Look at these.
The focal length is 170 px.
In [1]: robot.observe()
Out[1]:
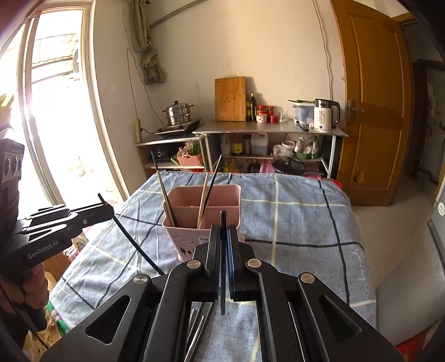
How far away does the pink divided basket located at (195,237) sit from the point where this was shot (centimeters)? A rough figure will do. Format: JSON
{"value_cm": 30}
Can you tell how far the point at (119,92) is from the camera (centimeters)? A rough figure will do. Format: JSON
{"value_cm": 119}
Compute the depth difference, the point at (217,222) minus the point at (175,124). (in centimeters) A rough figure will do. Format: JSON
{"value_cm": -113}
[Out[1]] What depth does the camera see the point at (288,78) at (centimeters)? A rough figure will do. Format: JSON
{"value_cm": 125}
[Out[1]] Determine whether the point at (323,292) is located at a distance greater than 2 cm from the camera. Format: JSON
{"value": true}
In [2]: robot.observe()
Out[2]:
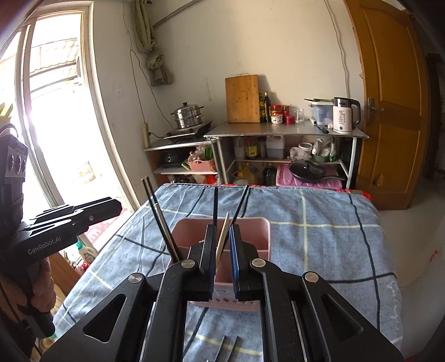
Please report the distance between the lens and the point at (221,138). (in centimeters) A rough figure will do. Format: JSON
{"value_cm": 128}
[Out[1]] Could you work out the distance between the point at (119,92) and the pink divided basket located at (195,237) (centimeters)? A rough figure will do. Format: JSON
{"value_cm": 157}
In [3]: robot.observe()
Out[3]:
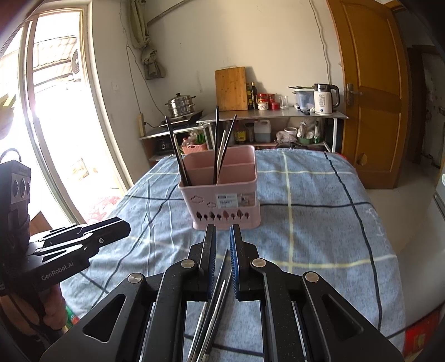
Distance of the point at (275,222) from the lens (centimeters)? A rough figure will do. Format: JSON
{"value_cm": 34}
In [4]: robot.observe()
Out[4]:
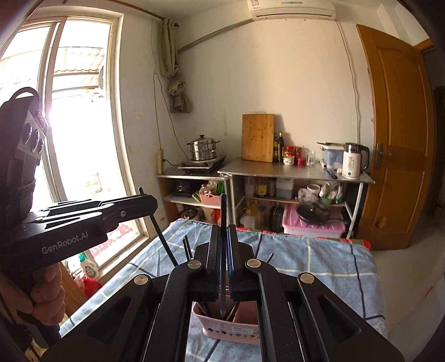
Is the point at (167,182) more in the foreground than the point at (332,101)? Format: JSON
{"value": false}
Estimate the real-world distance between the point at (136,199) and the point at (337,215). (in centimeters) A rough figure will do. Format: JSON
{"value_cm": 153}
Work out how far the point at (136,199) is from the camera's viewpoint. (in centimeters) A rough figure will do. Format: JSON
{"value_cm": 14}
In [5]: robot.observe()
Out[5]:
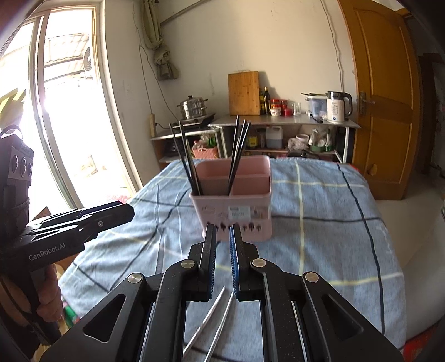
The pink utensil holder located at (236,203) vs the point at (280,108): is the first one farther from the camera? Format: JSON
{"value": false}
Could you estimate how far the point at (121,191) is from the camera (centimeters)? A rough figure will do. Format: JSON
{"value_cm": 216}
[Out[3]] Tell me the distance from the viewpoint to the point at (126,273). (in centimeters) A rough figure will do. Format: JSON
{"value_cm": 28}
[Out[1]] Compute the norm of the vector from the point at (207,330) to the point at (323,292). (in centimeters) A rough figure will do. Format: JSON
{"value_cm": 27}
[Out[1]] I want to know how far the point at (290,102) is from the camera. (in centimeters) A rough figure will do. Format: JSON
{"value_cm": 136}
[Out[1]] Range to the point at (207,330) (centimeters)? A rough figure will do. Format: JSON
{"value_cm": 22}
